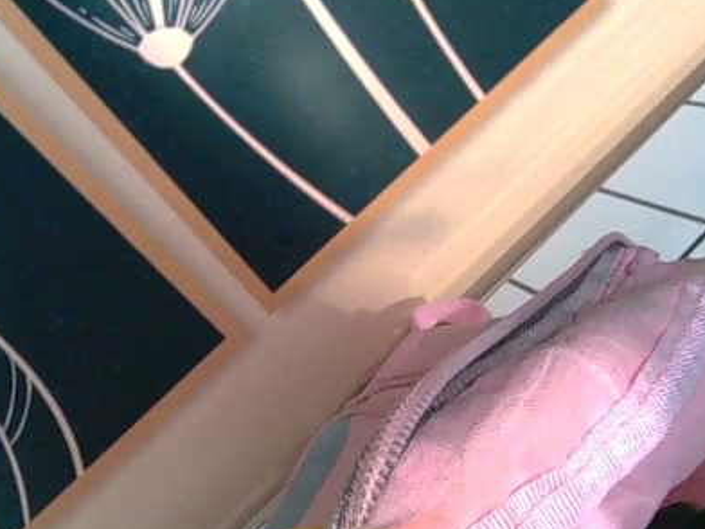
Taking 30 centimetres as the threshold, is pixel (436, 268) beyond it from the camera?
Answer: yes
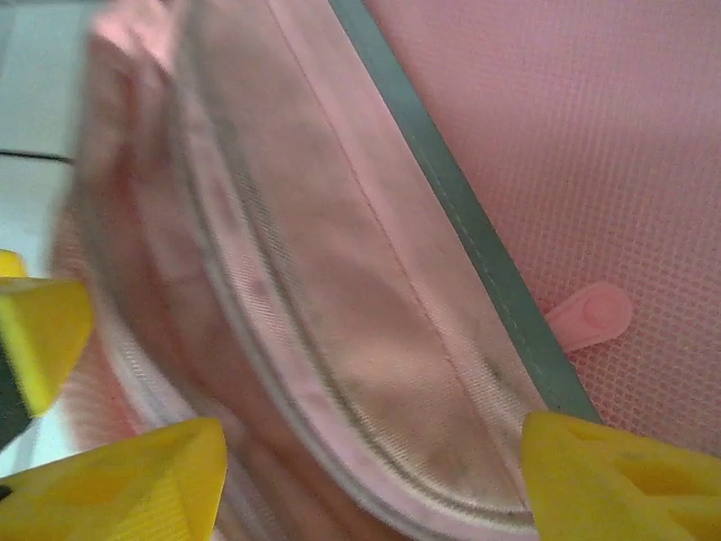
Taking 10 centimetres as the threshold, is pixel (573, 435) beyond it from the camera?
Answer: no
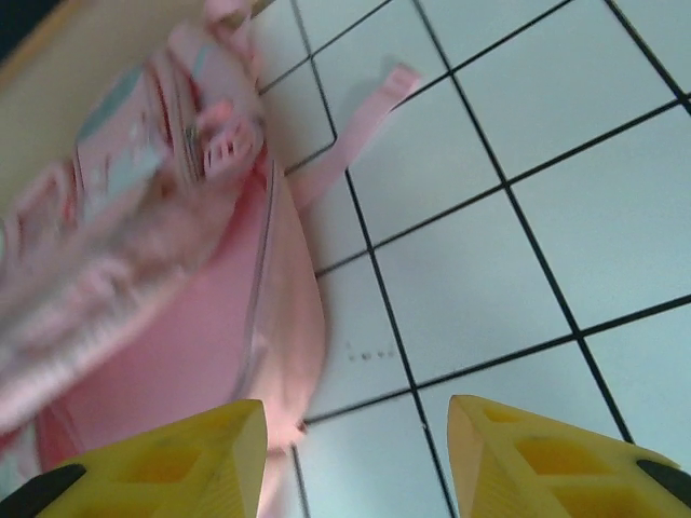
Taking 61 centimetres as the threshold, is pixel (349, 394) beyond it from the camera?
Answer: no
